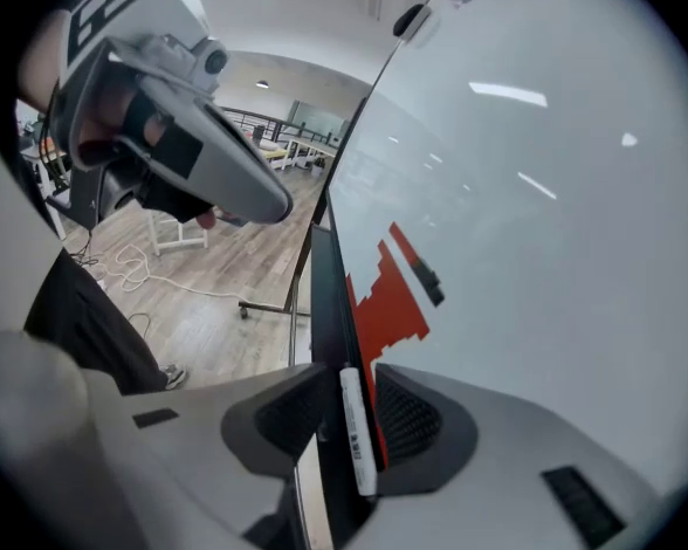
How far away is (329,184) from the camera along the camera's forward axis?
1.852 ft

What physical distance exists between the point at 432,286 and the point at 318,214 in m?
0.633

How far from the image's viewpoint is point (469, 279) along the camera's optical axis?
8.1cm

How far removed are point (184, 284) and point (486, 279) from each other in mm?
1427

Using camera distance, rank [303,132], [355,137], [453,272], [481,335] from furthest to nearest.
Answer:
1. [303,132]
2. [355,137]
3. [453,272]
4. [481,335]

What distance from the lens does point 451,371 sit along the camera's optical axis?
0.077m

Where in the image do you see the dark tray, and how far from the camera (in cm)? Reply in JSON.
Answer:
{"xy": [329, 318], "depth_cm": 19.2}

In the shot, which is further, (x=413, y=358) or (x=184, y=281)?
(x=184, y=281)

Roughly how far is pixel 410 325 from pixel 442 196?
0.094 m

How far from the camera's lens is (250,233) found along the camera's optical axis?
1.575 metres

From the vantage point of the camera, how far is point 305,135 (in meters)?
3.817

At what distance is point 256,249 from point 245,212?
155.0cm

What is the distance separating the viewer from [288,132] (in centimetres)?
345.9

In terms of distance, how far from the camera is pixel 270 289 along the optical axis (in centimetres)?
123.0

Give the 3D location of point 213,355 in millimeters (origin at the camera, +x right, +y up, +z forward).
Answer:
(-686, -418, 763)

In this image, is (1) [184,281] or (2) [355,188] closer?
(2) [355,188]

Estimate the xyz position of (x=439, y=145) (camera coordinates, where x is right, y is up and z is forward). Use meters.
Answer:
(0.078, 0.108, 0.117)

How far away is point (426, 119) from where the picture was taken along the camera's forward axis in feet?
0.448

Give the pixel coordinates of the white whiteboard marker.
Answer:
[357,435]
